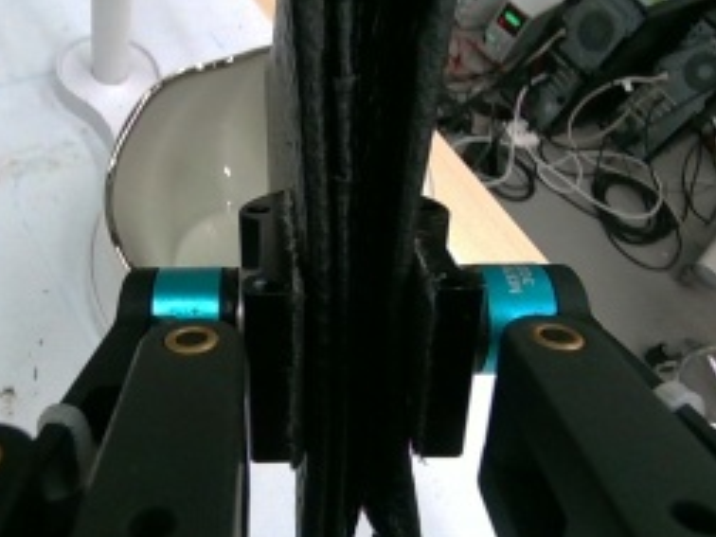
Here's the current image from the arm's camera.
Nearer to camera: point column 38, row 103, or point column 285, row 231? Reply in plain English.
Of point column 38, row 103 and point column 285, row 231, nearest the camera position is point column 285, row 231.
Nearer to camera: point column 342, row 532, or point column 669, row 359? Reply in plain English.
Of point column 342, row 532 and point column 669, row 359, nearest the camera position is point column 342, row 532.
Nearer to camera: point column 561, row 174, or the flat black wallet at column 356, row 223? Reply in plain English.
Of point column 561, row 174 and the flat black wallet at column 356, row 223, nearest the camera position is the flat black wallet at column 356, row 223.
Nearer to camera: point column 637, row 245, or point column 285, row 498? Reply in plain English.
Of point column 637, row 245 and point column 285, row 498, nearest the camera position is point column 285, row 498.
How far apart, point to point, are the flat black wallet at column 356, row 223 and point column 285, row 231? Reply in plain English.
distance from the flat black wallet at column 356, row 223 to point column 285, row 231 is roughly 17 millimetres
